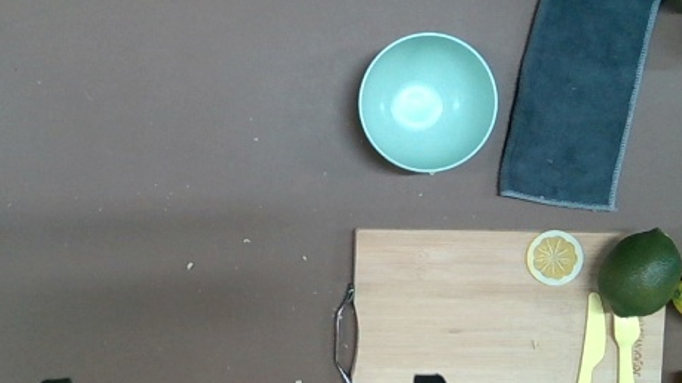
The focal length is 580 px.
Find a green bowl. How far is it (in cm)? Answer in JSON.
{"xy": [427, 88], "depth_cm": 58.8}
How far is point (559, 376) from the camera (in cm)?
60.5
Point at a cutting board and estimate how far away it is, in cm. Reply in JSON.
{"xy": [450, 306], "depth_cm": 60.3}
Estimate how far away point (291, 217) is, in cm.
60.9
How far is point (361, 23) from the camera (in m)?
0.60
